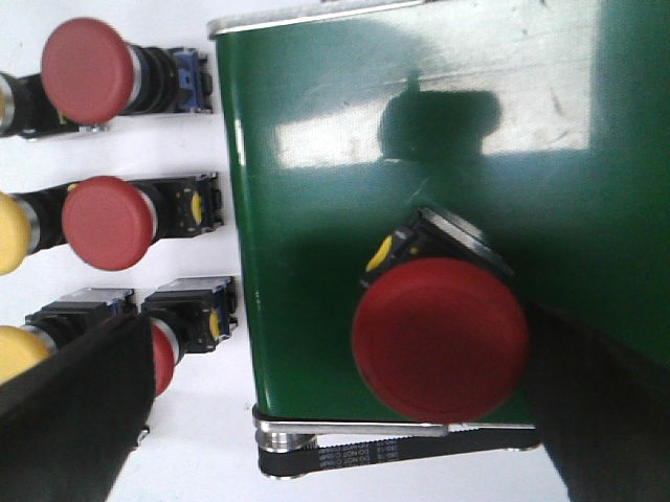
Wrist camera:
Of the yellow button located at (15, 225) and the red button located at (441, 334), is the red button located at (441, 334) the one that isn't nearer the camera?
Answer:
no
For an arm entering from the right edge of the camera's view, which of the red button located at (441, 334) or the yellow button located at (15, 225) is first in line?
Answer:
the red button
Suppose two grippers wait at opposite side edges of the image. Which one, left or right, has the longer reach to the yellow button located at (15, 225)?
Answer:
right
